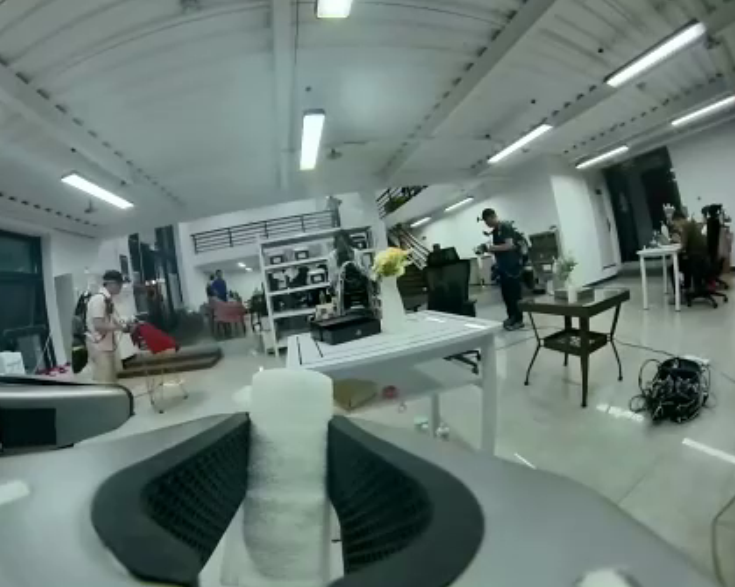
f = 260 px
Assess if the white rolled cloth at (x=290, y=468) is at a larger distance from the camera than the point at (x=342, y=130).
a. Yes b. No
b. No

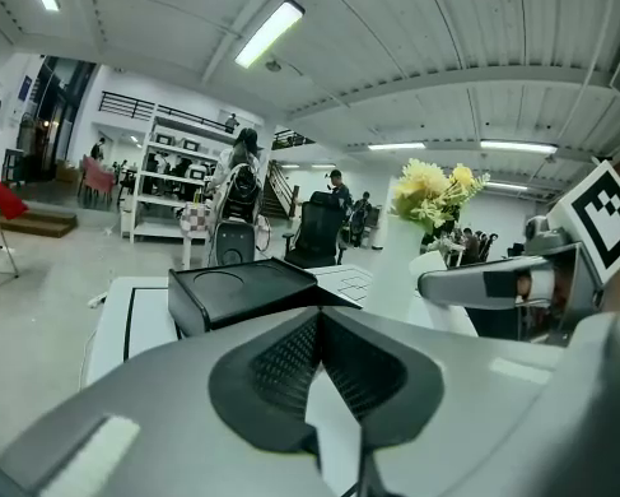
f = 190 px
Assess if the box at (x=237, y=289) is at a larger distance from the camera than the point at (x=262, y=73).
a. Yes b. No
b. No

